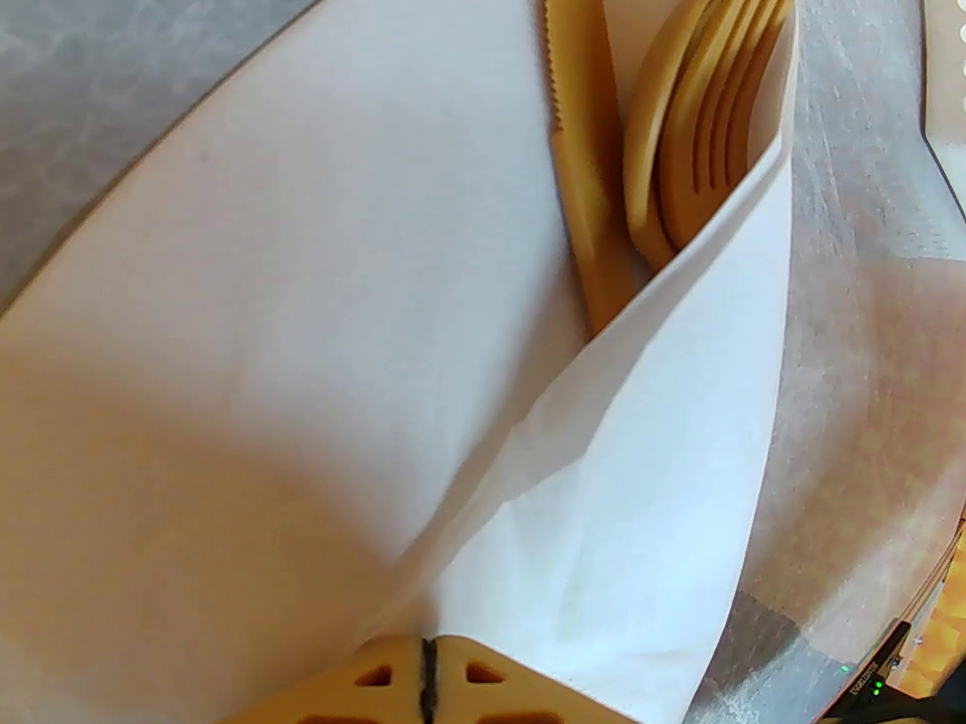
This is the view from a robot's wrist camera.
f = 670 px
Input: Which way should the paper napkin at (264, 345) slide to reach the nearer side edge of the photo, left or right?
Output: left
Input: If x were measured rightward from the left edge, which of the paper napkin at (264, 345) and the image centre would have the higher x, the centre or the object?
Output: the centre
